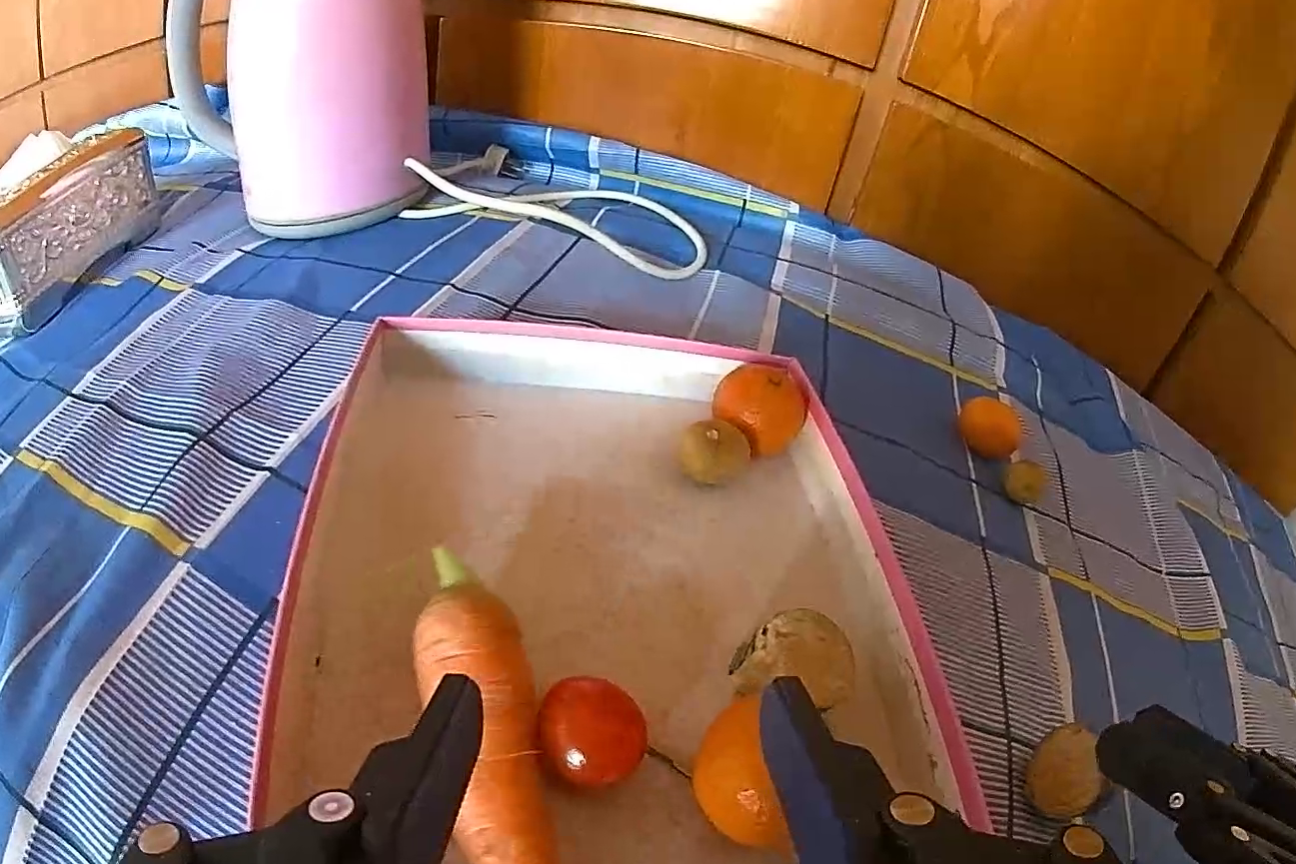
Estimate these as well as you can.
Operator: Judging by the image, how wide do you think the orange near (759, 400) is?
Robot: 3.7 centimetres
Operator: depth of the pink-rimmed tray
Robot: 23.6 centimetres
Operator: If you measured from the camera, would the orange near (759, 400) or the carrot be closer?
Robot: the carrot
